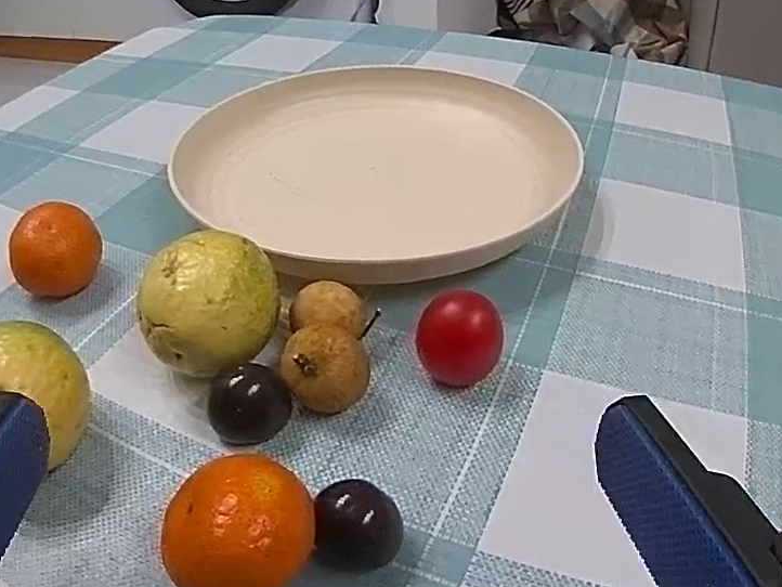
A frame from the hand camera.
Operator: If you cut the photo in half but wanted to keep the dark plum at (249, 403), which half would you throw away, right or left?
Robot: right
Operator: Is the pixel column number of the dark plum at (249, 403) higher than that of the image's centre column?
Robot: no
